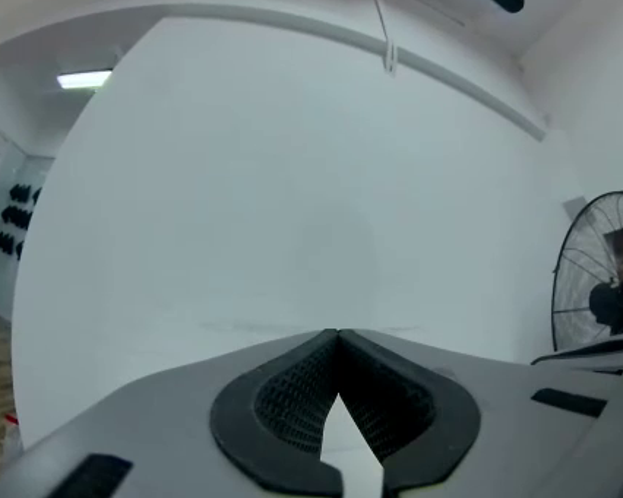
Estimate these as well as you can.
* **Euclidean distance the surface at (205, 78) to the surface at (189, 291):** 62 cm.
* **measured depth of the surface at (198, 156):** 49 cm.
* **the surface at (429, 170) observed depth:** 63 cm.
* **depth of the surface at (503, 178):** 72 cm.
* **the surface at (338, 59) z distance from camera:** 66 cm.
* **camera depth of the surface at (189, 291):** 43 cm.
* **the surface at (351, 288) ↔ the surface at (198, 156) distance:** 48 cm.
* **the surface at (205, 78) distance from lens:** 53 cm.
